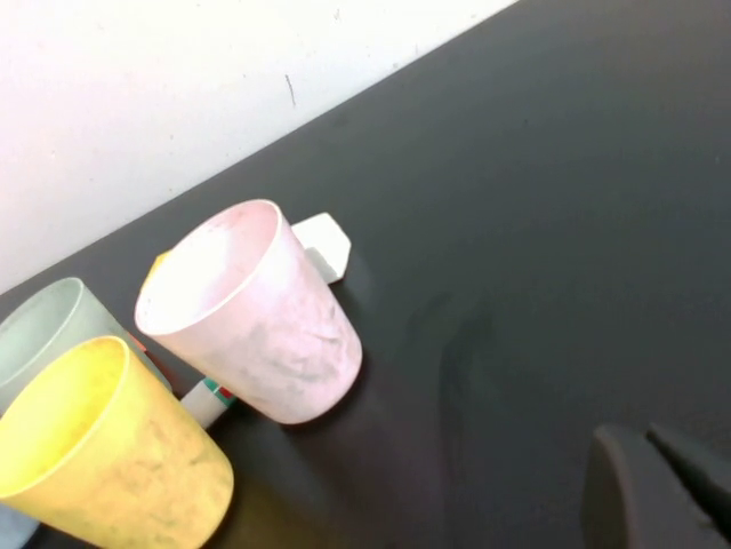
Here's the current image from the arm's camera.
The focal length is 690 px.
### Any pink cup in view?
Yes

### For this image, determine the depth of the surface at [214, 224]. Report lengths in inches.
I'd say 11.0 inches.

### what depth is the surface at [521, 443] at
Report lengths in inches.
Its depth is about 8.7 inches.

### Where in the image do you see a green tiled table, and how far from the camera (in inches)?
I can't tell, because I don't see any green tiled table.

